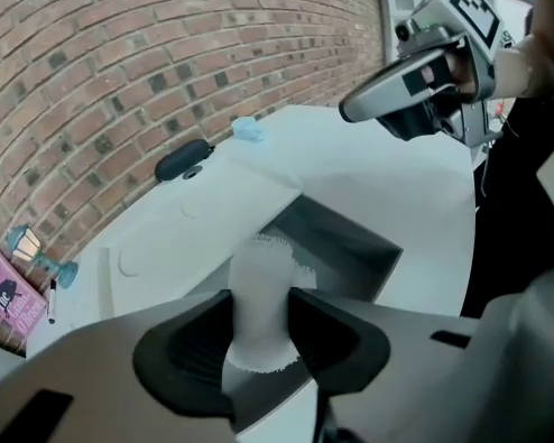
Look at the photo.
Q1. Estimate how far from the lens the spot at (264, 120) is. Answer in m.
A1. Roughly 0.531 meters.

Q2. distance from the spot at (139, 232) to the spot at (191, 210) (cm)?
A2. About 7.8 centimeters apart.

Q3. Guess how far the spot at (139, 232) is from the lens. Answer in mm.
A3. Close to 174 millimeters.

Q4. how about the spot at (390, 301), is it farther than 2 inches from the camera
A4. Yes.

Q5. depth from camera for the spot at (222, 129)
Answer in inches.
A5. I'd say 18.8 inches.

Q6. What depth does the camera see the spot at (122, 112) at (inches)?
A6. Roughly 10.0 inches.

